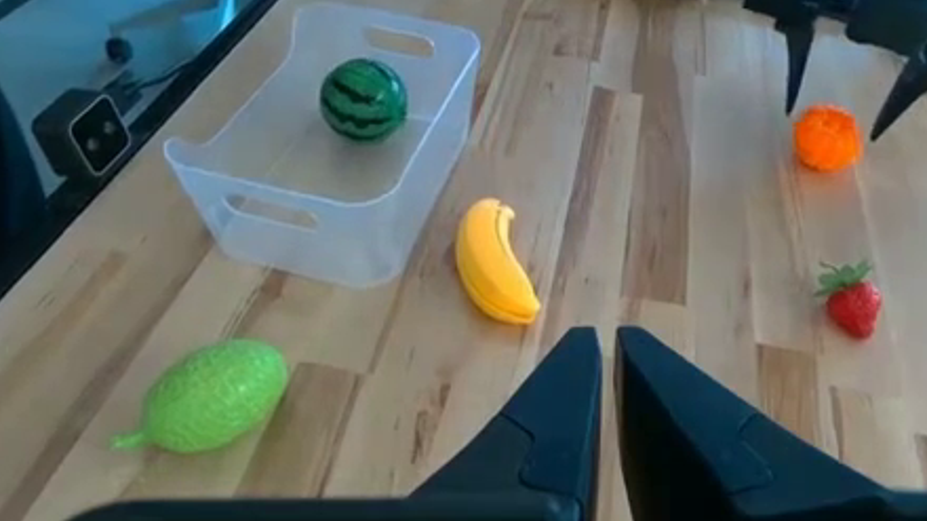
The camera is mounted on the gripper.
Q1. If you want to line up with the banana at [496, 279], is it a left or a right move?
A1. Left, no doubt.

Q2. How far is the strawberry at [852, 296] laterally from where the fingertips are?
A2. 18.6 cm to the right.

Q3. tcp to the strawberry at [852, 296] along the approach axis, how far
A3. Estimated 29.8 cm.

Q4. How far must I push the gripper forward so the fingertips line up with the banana at [496, 279]?
A4. 27.9 cm from the fingertips.

